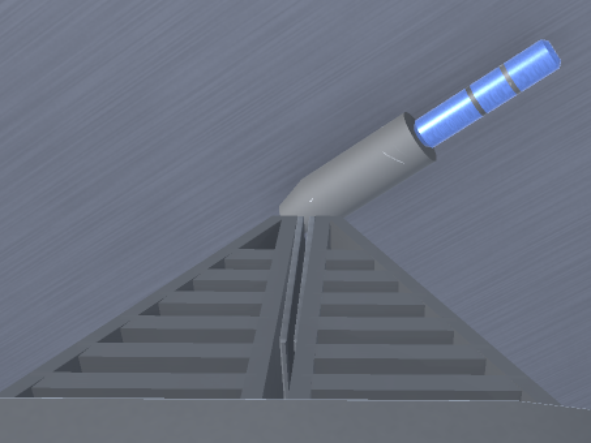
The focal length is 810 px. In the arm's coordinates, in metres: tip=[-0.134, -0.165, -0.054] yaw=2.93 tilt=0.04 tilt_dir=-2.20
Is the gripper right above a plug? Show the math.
Plug: at (411, 141)
Where the gripper would land: (322, 111)
Offset right in the image: about 0.017 m
Offset up in the image: about 0.000 m
Image right, in the arm's axes = (cos(yaw), sin(yaw)) = (cos(2.93), sin(2.93)) = (-0.978, 0.210)
Image up, in the arm's axes = (-sin(yaw), cos(yaw)) = (-0.210, -0.978)
Move = offset right * image right + offset up * image up = 0.017 * (-0.978, 0.210) + 0.000 * (-0.210, -0.978) = (-0.017, 0.004) m
New position = tip + move = (-0.134, -0.165) + (-0.017, 0.004) = (-0.151, -0.161) m
Distance to move = sqrt((-0.017)^2 + 0.004^2) = 0.017 m
Lined up (within 0.02 m)? 0.017 < 0.02, so yes
